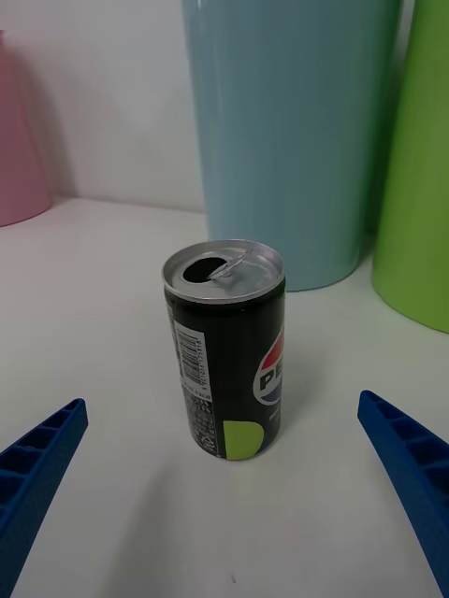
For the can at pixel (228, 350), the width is 5 centimetres.
